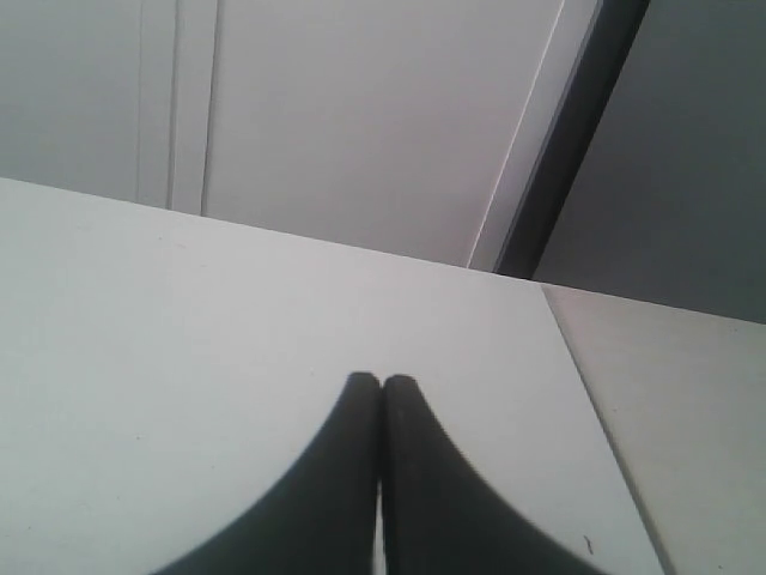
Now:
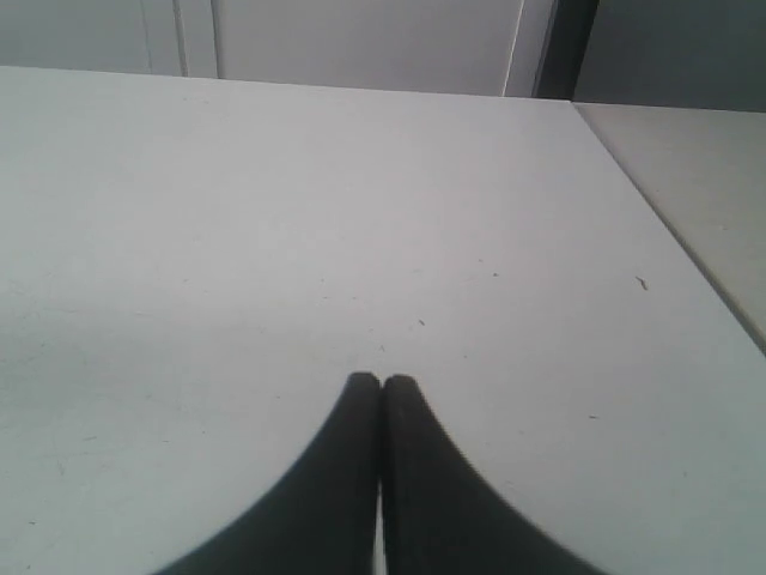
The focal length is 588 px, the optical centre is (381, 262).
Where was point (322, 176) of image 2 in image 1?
[286, 359]
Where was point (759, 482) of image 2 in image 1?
out of view
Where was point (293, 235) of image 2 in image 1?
[245, 440]
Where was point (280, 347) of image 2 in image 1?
out of view
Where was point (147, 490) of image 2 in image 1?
out of view
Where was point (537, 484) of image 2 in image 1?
out of view
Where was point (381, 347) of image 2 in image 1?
out of view
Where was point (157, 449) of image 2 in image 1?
out of view
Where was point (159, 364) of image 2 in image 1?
out of view
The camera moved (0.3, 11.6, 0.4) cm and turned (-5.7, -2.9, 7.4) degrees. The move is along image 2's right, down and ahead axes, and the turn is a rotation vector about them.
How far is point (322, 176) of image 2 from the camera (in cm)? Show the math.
Match in image 1: (286, 359)
Lens distortion: small
Corrected for the turn = (286, 359) rotated by (5.7, 2.9, -7.4) degrees = (326, 309)
Shift in y = 309 − 176 = 133 px
Pixels from centre = 309 − 262 = 47 px
Depth = (focal length × move down − pixels from centre × move ahead) ÷ shift = (588 × 11.6 − 47 × 0.4) ÷ 133 = (6820.8 − 18.8) ÷ 133 = 6802 ÷ 133 = 51.1 cm
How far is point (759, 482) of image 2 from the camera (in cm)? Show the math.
Match in image 1: out of view, so can't triangulate
Estimated depth ≈ 29.5 cm
